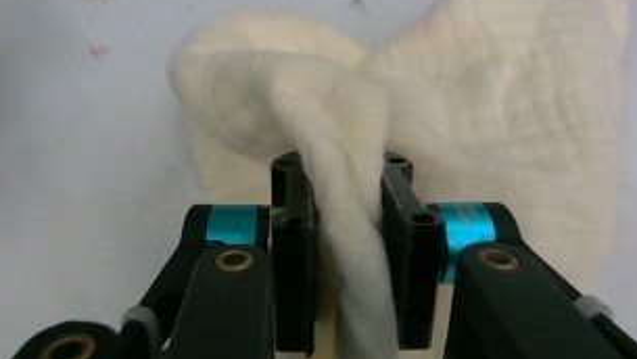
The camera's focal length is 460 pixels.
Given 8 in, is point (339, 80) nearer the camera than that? yes
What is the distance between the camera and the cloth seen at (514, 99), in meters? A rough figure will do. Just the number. 0.15
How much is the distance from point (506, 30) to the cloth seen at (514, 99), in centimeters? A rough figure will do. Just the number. 3
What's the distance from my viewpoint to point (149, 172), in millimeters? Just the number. 195
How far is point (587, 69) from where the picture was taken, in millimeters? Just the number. 149
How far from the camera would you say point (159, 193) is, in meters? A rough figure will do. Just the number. 0.19
